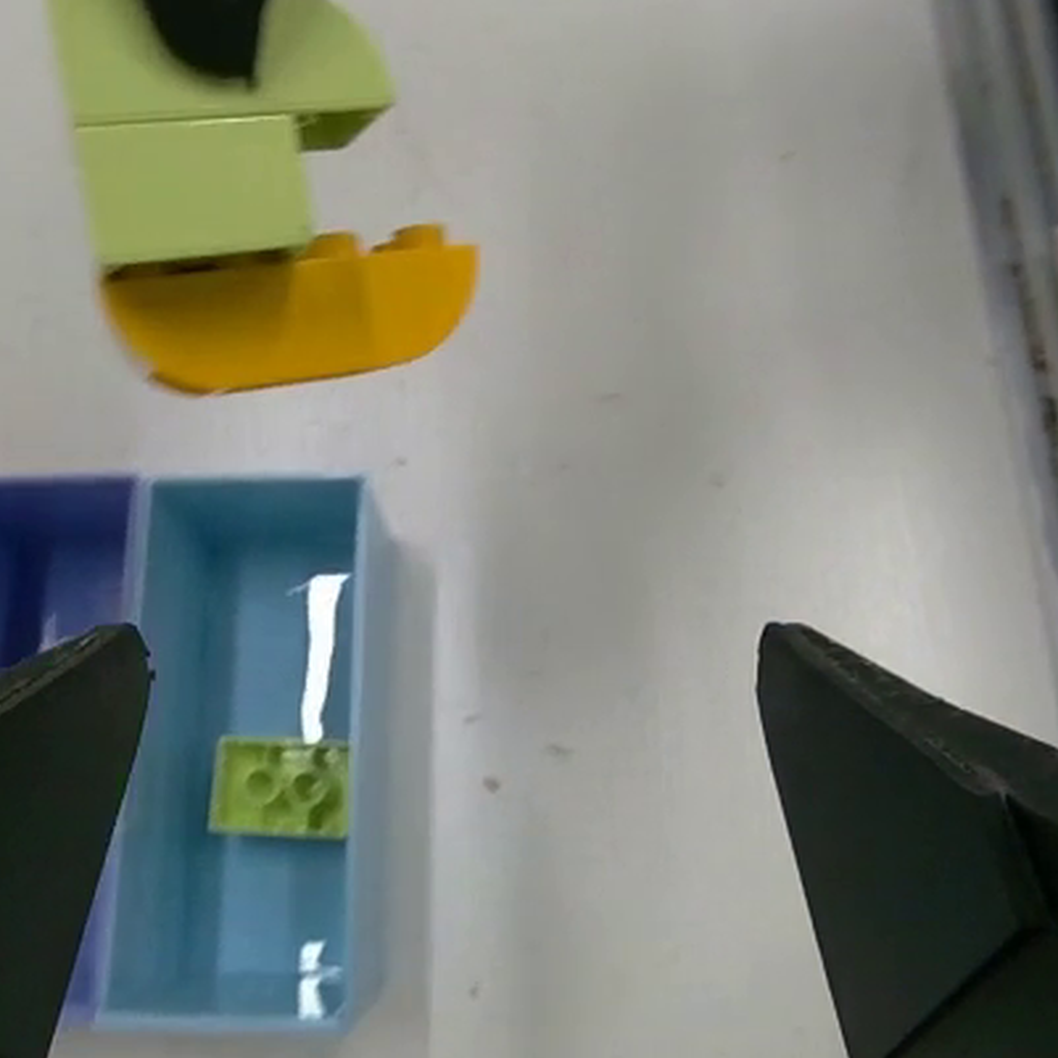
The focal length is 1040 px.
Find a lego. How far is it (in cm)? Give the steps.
Position in the image: (278, 784)
Endpoints: (277, 833), (282, 738)
Apparent size = sqrt((282 - 277)**2 + (833 - 738)**2) = 95 px
Physical size ~ 3.2 cm
Depth = focal length * physical size / apparent size = 1040 * 3.2 / 95 = 35.0 cm
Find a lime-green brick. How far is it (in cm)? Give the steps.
Position in the image: (178, 188)
Endpoints: (86, 198), (304, 178)
Apparent size = sqrt((304 - 86)**2 + (198 - 178)**2) = 219 px
Physical size ~ 3.1 cm
Depth = focal length * physical size / apparent size = 1040 * 3.1 / 219 = 14.7 cm
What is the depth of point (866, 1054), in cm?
10.9
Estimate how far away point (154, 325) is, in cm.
16.3
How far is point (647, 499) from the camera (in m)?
0.40
